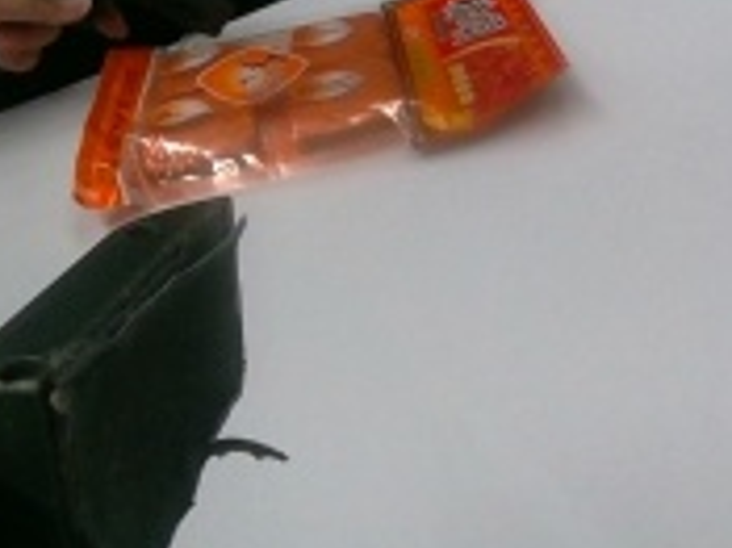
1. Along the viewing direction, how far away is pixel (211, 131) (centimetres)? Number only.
48.7
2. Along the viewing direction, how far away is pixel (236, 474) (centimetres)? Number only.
32.8
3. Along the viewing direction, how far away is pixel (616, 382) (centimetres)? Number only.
31.4
